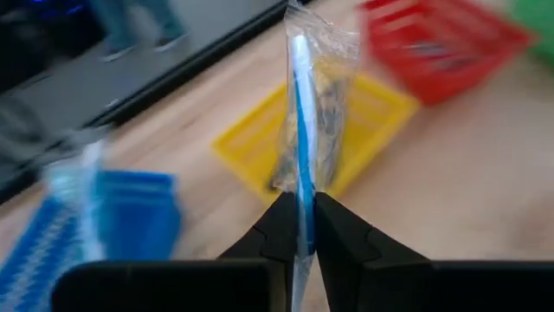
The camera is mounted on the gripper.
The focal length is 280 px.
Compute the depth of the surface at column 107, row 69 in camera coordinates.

170.6 cm

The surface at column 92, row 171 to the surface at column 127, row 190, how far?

3.2 cm

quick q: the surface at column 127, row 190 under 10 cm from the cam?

no

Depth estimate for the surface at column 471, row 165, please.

27.2 cm

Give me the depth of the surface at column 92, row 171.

23.4 cm

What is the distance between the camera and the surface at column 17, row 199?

31.4 cm

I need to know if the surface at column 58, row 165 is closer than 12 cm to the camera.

no

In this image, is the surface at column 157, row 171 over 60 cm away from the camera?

no

